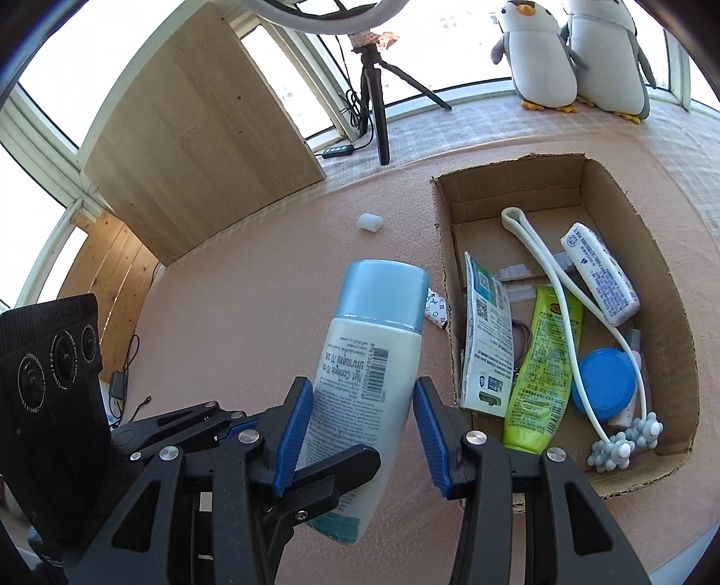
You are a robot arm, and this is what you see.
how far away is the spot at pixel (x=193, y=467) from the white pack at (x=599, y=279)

230 millimetres

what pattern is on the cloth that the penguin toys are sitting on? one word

checkered

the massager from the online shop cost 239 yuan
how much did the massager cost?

239 yuan

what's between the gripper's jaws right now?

a white bottle with a light blue cap

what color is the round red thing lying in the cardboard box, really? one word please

blue

